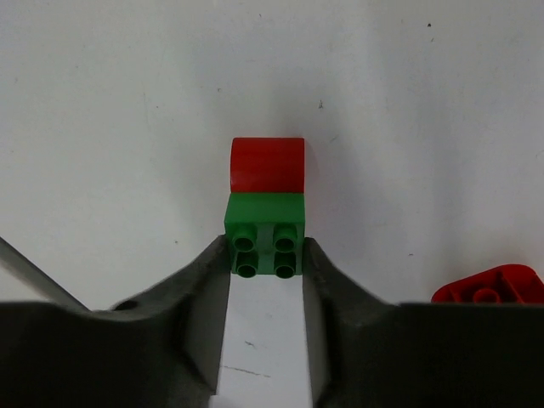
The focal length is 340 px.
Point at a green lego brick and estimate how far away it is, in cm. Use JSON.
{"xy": [263, 221], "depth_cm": 12.7}
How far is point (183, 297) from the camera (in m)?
0.080
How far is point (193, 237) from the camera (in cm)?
18.8
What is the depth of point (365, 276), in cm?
20.6
